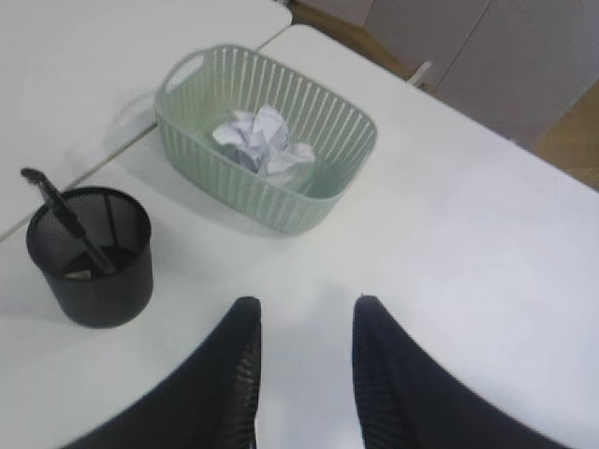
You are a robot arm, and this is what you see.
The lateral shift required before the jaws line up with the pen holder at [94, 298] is 15 centimeters left.
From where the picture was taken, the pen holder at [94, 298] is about 33 centimeters away.
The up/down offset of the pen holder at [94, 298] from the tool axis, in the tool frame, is 11 centimeters down.
